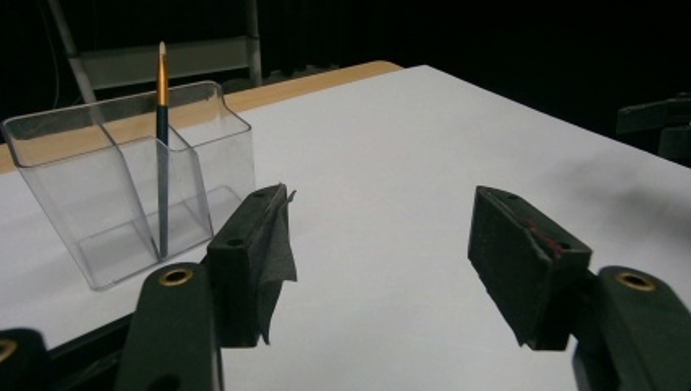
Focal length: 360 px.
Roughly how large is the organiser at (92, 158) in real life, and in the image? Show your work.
Physical span ≈ 12.9 cm
Opposite edges: (45, 209), (239, 118)
Apparent span = √((239 - 45)² + (209 - 118)²) = 214 px
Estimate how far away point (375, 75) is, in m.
0.66
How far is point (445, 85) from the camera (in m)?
0.60
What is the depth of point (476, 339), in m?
0.23
